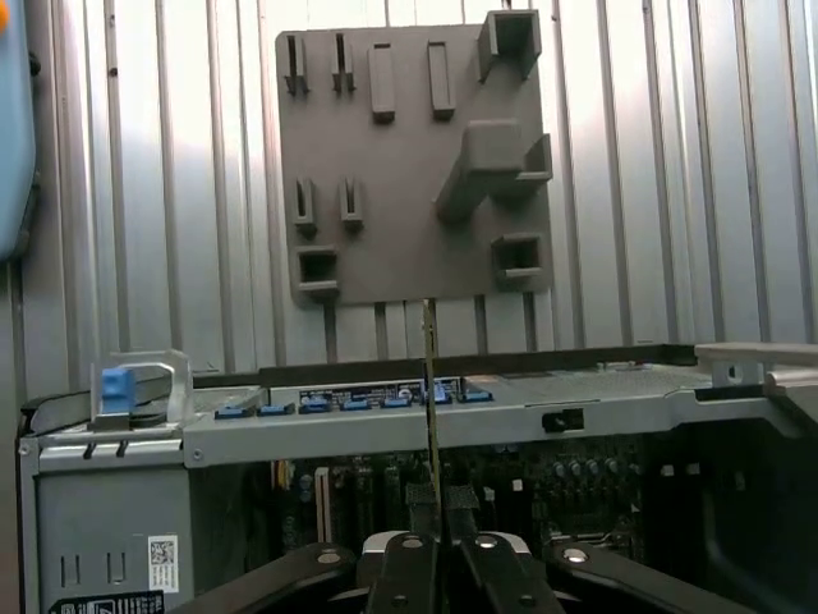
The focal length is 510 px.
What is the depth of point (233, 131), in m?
0.397
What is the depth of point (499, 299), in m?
0.404
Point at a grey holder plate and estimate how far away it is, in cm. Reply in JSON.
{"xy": [378, 102], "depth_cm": 38.6}
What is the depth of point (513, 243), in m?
0.376
